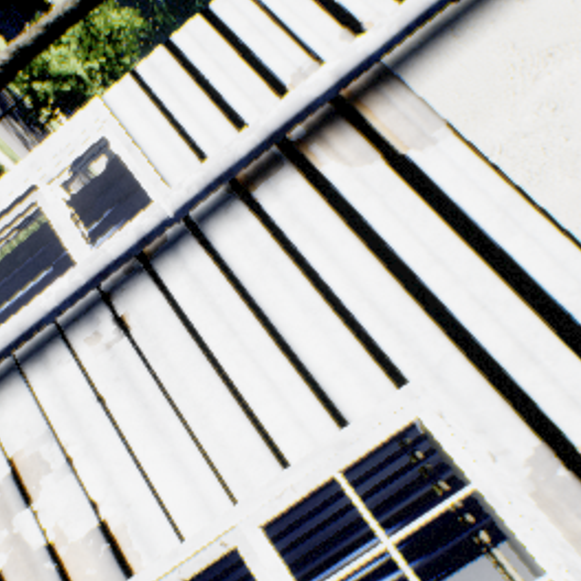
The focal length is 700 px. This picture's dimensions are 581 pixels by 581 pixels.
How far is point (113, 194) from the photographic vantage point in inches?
153

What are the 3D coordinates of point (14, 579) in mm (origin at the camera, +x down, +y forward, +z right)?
(1098, 2464, -1045)

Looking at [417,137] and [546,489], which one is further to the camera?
[417,137]

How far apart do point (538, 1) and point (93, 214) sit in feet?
7.64

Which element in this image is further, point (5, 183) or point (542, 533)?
point (5, 183)

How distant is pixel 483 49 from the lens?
2.78 meters

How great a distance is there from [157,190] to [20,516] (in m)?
1.72

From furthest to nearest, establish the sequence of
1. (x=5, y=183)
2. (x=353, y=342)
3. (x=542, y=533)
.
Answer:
1. (x=5, y=183)
2. (x=353, y=342)
3. (x=542, y=533)

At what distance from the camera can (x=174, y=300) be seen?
8.87 feet

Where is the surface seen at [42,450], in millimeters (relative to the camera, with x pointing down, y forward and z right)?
(628, 2610, -979)

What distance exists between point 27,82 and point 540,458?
23.9 meters

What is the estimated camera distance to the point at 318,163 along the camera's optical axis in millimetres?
2765

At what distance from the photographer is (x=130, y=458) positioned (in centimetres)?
253

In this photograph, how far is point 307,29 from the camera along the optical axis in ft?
11.9

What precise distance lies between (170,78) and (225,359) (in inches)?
71.6

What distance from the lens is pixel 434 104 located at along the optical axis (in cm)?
275

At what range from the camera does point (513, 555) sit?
11354mm

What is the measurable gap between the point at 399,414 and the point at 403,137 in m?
1.01

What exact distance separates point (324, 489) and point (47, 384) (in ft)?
3.77

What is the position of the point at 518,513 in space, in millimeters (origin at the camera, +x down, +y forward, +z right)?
(669, 2253, 647)

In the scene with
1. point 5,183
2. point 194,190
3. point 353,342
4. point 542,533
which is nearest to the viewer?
point 542,533

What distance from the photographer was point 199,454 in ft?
8.17

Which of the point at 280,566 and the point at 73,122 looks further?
the point at 73,122
